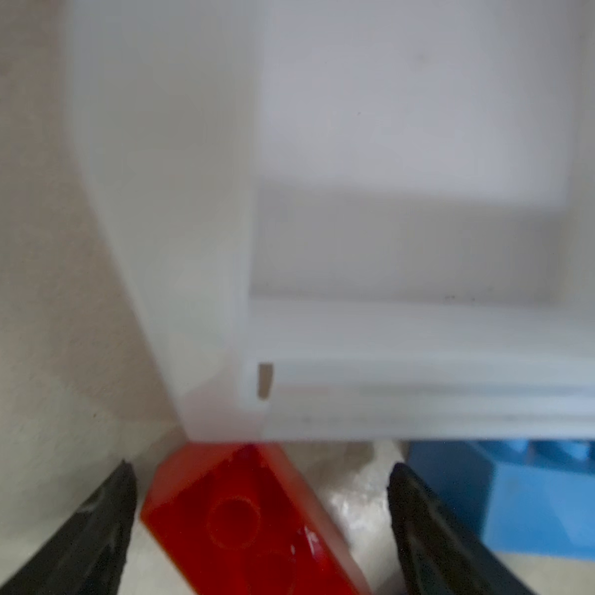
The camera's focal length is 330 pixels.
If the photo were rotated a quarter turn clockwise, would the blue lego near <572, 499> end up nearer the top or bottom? Bottom
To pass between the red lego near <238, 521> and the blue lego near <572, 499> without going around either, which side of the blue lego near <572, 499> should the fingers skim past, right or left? Left
